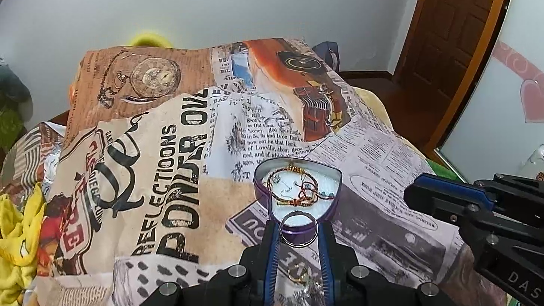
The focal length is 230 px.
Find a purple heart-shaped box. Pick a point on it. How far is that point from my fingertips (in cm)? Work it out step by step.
Where the fingertips would meet: at (299, 230), depth ≈ 13.1 cm
Purple heart-shaped box: at (298, 233), depth ≈ 21.5 cm
Ahead = object depth − fingertip depth = 21.5 − 13.1 = 8.4 cm
Right of the fingertips ≈ -0.1 cm
Down from the fingertips ≈ 2.6 cm
Straight-line distance = √(ahead² + right² + down²) = √(8.4² + (-0.1)² + 2.6²) = 8.8 cm
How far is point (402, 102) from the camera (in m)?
1.809
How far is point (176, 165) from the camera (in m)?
0.264
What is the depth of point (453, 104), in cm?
98.2
